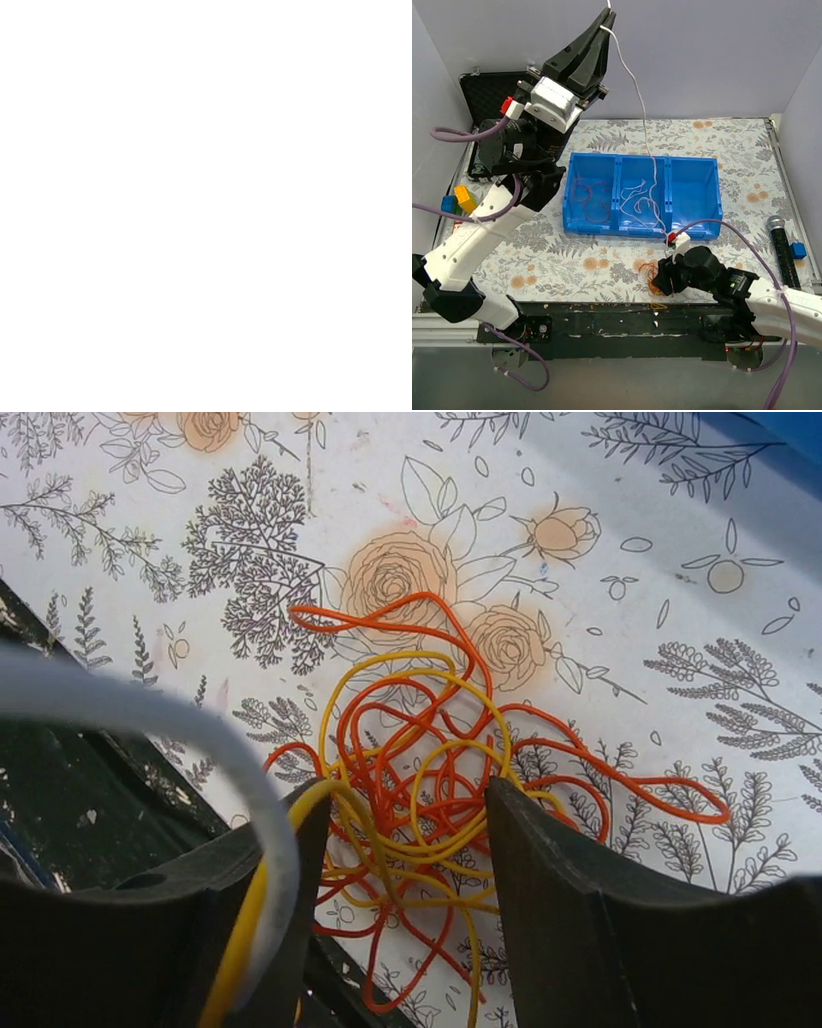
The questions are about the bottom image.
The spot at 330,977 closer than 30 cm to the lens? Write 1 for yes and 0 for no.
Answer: 1
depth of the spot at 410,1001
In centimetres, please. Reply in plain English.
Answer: Seen from the camera, the spot at 410,1001 lies at a depth of 17 cm.
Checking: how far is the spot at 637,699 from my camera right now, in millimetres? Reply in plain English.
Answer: From the viewpoint of this photo, the spot at 637,699 is 147 mm away.
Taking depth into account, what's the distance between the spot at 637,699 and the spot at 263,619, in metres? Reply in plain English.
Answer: The distance of the spot at 637,699 from the spot at 263,619 is about 0.13 m.
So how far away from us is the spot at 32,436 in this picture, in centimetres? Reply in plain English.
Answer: The spot at 32,436 lies at roughly 22 cm from the camera.
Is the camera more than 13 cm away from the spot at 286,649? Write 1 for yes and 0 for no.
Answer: 1
